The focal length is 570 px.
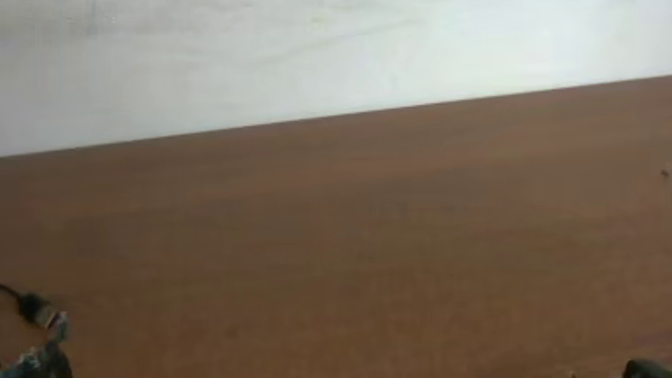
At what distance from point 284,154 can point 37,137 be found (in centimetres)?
27.3

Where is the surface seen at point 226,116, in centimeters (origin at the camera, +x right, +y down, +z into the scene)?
(-11.8, -7.9, 62.0)

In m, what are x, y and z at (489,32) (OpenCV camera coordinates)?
(0.165, -0.168, 0.604)

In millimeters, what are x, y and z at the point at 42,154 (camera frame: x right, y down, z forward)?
(-306, -36, 603)

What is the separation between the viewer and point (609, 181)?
1.513ft

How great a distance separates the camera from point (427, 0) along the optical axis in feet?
1.908

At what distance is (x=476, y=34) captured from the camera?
60.3cm

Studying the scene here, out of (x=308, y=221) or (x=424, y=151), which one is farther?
(x=424, y=151)

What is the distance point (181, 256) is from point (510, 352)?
23.9 centimetres

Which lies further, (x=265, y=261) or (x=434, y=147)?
(x=434, y=147)

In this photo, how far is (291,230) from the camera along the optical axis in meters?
0.438

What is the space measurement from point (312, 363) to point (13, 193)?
363 mm

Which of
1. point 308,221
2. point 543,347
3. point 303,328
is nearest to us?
point 543,347

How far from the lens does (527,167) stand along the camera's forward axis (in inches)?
19.29

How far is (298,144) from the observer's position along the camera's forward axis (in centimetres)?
57.1

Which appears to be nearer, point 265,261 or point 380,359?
point 380,359

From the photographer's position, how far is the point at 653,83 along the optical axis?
629 mm

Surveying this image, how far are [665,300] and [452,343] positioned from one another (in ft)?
0.447

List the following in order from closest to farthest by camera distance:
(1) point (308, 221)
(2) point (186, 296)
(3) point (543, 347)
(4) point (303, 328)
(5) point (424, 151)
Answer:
(3) point (543, 347), (4) point (303, 328), (2) point (186, 296), (1) point (308, 221), (5) point (424, 151)

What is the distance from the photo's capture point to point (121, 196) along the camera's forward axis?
1.668 ft

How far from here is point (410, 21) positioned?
0.590 m

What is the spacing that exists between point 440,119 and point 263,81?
0.626 feet

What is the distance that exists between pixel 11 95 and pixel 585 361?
57.5 centimetres
